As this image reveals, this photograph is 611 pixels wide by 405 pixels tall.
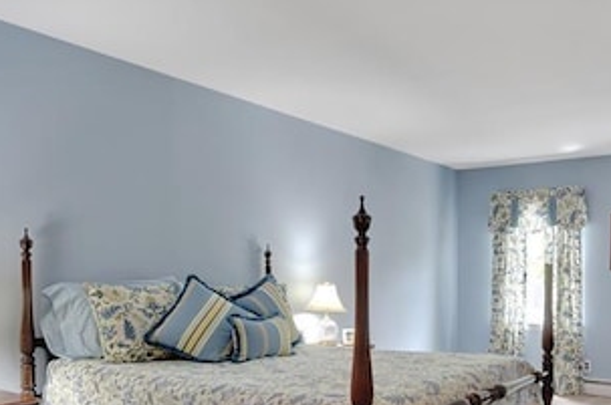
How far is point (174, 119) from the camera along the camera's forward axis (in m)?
4.30

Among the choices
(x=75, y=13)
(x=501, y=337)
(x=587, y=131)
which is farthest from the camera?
(x=501, y=337)

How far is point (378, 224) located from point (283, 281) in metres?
1.38

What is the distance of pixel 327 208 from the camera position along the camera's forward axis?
529 cm

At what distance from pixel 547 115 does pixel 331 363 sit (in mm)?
2725

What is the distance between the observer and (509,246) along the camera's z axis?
6.38m

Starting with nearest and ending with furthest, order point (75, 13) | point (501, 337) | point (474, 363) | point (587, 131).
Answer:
point (474, 363), point (75, 13), point (587, 131), point (501, 337)

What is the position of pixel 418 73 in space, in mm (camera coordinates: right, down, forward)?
(727, -804, 3829)

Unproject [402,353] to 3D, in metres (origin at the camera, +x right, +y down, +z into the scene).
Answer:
(0.56, 0.88, 3.37)

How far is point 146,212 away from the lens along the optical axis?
408 centimetres

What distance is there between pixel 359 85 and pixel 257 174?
1.11 m

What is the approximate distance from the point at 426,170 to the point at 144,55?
343cm

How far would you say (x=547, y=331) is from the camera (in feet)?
9.95

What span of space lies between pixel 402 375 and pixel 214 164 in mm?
2375

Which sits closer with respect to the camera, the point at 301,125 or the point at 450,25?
the point at 450,25

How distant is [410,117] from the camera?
487 cm

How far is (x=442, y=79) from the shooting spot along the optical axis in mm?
3895

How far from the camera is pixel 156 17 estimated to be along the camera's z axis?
3.35m

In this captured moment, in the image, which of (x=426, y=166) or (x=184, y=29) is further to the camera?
(x=426, y=166)

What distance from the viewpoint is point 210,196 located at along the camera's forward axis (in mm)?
4453

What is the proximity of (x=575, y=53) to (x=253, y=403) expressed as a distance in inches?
101

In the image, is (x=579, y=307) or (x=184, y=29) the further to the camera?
(x=579, y=307)

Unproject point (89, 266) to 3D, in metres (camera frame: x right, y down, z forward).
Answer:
(-1.20, 0.40, 3.78)
